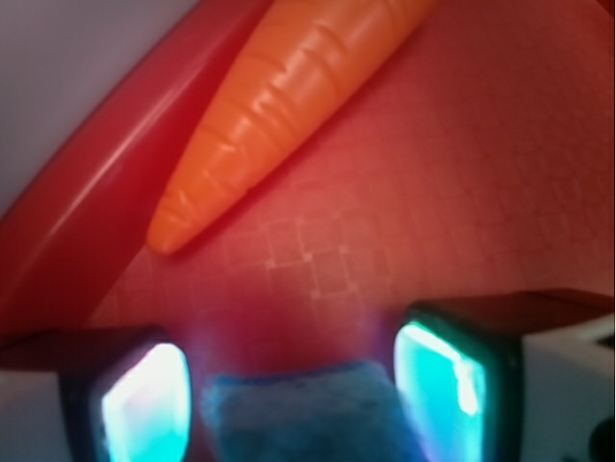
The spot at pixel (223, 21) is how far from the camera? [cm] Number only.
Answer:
6
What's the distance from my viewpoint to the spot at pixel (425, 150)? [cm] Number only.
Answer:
8
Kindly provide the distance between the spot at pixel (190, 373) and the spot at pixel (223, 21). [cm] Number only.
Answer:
7
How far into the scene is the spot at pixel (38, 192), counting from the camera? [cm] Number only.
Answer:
6
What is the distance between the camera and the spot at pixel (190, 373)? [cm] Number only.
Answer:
6
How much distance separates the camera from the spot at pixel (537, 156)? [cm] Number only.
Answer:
8
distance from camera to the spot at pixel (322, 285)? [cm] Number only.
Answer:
7
